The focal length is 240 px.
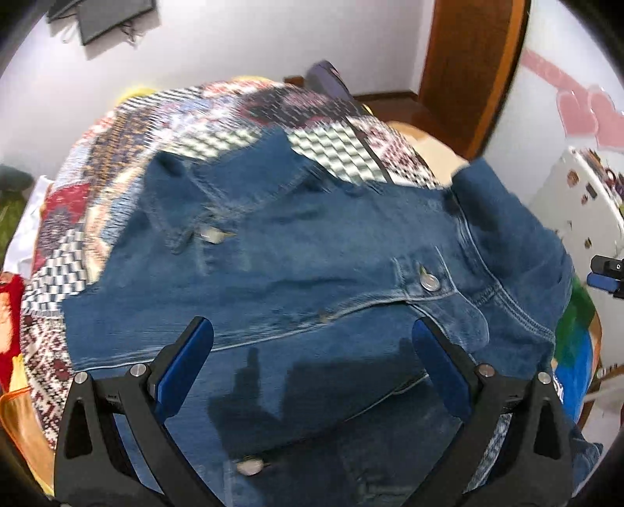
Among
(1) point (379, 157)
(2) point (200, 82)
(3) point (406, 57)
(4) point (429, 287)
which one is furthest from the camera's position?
(3) point (406, 57)

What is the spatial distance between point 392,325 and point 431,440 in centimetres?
9.9

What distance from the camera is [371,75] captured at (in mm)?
1457

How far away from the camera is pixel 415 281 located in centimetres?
18.7

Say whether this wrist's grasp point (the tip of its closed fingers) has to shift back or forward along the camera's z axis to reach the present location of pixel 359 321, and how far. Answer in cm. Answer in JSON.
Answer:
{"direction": "forward", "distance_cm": 5.5}

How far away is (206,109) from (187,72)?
2.982 feet

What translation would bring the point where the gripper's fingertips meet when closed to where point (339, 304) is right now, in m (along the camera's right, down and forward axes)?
(0.022, 0.010, 0.064)

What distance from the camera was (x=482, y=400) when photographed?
0.158 feet

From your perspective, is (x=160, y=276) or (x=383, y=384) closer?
(x=383, y=384)

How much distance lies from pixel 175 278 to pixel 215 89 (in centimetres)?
55.4

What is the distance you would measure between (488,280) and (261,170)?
256 millimetres

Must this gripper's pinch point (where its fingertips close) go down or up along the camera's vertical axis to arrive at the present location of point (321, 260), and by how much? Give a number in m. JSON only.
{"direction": "up", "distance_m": 0.026}

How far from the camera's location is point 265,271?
0.208 metres

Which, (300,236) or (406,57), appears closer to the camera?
(300,236)

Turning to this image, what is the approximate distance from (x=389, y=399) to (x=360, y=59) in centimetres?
191.1

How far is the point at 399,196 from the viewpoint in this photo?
255 millimetres

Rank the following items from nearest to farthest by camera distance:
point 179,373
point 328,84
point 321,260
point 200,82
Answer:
point 179,373
point 321,260
point 200,82
point 328,84

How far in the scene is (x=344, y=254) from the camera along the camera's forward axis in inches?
8.69

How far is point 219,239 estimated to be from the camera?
0.216 meters

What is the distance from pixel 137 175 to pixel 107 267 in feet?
0.471

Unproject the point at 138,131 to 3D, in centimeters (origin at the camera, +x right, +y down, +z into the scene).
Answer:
(-38.3, -26.1, 37.1)

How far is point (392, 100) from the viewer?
1.693 m

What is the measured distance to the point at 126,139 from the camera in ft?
1.180

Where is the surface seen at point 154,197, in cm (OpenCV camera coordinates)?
(-16.0, -5.4, 19.9)

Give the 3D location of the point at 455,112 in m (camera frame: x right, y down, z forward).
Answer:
(1.093, -1.059, 1.377)

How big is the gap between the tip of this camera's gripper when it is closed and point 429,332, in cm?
6.4
